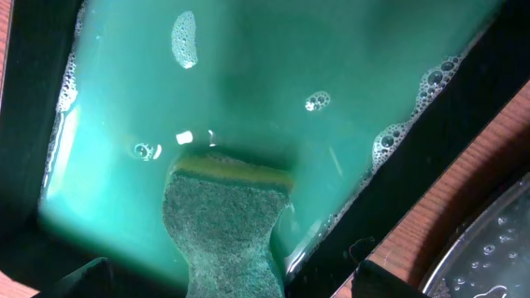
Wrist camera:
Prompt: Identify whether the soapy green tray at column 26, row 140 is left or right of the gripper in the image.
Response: Left

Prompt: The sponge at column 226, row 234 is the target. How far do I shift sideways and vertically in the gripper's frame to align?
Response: Left: 0.3 cm, down: 3.2 cm

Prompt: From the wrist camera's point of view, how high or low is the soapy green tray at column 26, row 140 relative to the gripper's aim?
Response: Up: 1.3 cm

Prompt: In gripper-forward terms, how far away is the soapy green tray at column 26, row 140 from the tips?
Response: Approx. 8.5 cm

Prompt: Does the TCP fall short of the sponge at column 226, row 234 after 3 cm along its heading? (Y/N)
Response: Y

